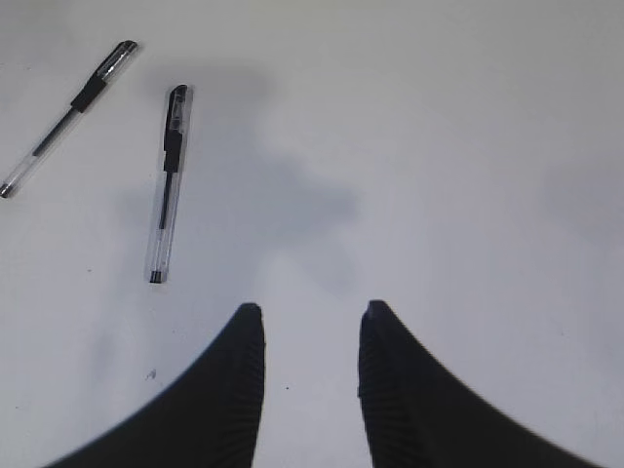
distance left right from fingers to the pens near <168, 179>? 10.1 cm left
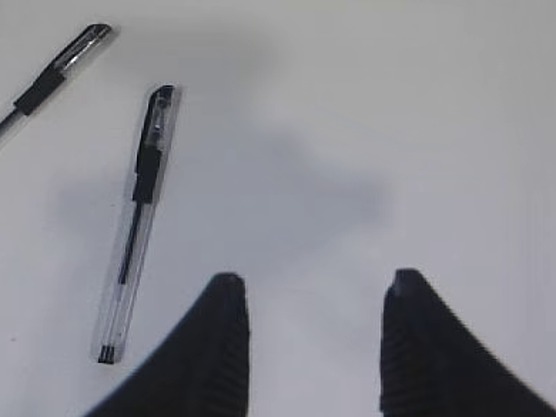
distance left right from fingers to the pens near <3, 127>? 16.3 cm left
